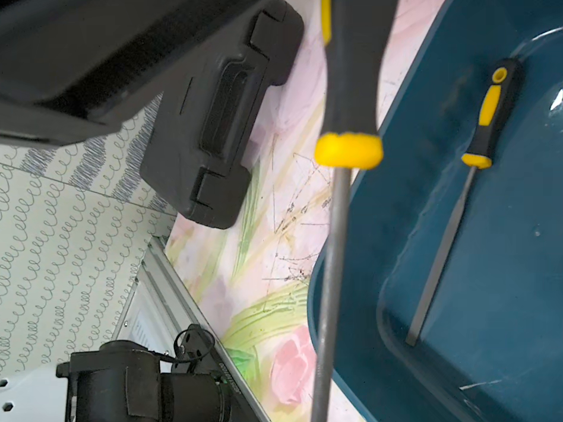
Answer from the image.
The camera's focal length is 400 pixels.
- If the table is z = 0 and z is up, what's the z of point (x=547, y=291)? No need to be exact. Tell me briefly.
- Its height is 0 cm.
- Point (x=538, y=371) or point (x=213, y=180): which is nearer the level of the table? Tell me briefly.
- It's point (x=538, y=371).
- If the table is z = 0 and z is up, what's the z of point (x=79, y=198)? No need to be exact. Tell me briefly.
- Its height is 12 cm.
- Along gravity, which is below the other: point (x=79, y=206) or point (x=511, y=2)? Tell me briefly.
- It's point (x=511, y=2).
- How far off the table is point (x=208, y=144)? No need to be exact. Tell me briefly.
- It's 5 cm up.
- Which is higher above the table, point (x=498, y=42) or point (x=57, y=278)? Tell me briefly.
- It's point (x=57, y=278).
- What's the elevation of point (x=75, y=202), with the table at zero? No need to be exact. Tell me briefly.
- It's 12 cm up.
